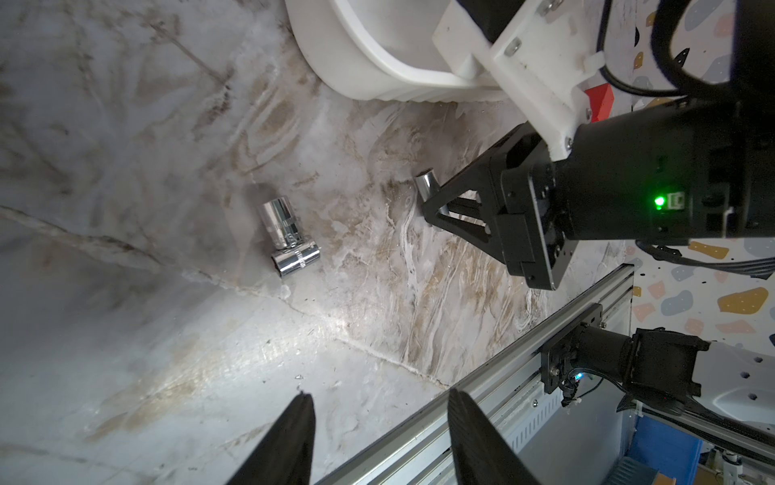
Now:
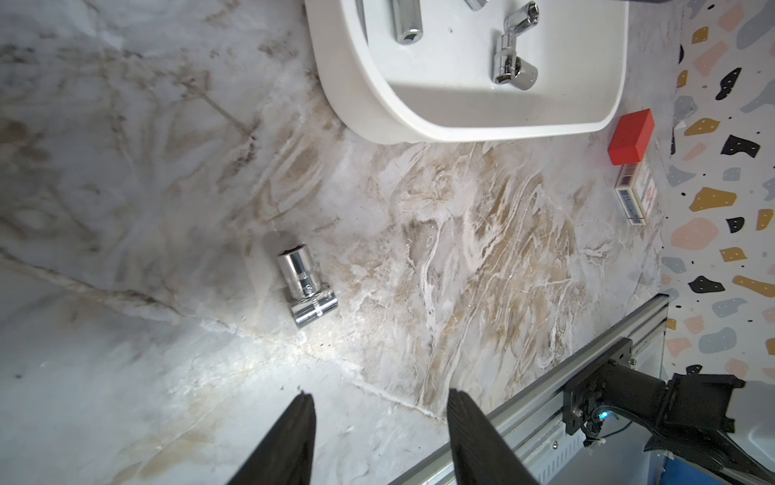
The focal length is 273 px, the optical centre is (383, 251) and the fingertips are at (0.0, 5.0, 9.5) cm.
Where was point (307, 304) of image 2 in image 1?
[290, 254]
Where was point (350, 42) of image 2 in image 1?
out of view
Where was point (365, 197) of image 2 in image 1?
[343, 154]
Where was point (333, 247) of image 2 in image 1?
[313, 202]
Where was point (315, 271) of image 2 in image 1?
[296, 224]
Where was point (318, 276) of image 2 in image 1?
[300, 229]
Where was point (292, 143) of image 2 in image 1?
[268, 95]
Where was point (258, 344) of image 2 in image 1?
[242, 296]
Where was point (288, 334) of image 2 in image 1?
[271, 287]
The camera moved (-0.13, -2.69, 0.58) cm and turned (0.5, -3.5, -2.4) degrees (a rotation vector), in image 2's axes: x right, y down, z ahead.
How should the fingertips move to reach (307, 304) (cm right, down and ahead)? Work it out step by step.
In image 1: (290, 254)
Lens distortion: small
Corrected for the turn = (290, 254) rotated by (-0.5, 3.5, 2.4) degrees = (308, 253)
Parallax in y = 253 - 304 = -51 px
Pixels from centre = 253 - 251 = 2 px
Depth = (focal length × move down - pixels from centre × move ahead) / parallax = (273 × (-2.69) - 2 × 0.58) / (-51) = (-734.37 - 1.16) / (-51) = -735.53 / (-51) = 14.4 cm
Right of the camera ≈ -4.0 cm
Down from the camera ≈ 2.6 cm
Offset = (right, down, depth) - fingertips = (-4.0, 2.6, 14.4) - (0.0, 5.0, 9.5) = (-4.0, -2.4, 4.9) cm
Between the fingers? no
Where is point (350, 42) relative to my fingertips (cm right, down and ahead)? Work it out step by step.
In image 1: out of view, so can't triangulate
Estimated depth ≈ 10.1 cm
Right of the camera ≈ -1.2 cm
Down from the camera ≈ -7.3 cm
Offset = (right, down, depth) - fingertips = (-1.2, -7.3, 10.1) - (0.0, 5.0, 9.5) = (-1.2, -12.3, 0.6) cm
Between the fingers? no
